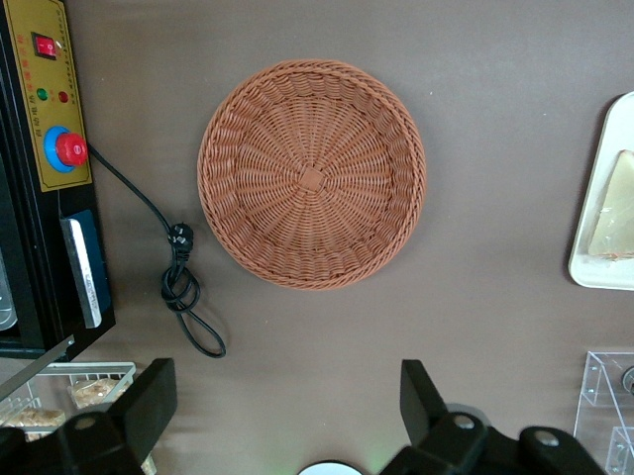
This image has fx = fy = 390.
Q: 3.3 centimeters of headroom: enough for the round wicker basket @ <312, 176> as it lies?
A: nope
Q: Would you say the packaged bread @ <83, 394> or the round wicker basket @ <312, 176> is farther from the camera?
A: the packaged bread
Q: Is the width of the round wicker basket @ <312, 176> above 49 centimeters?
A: nope
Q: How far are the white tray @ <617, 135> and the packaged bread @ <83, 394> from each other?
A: about 87 centimeters
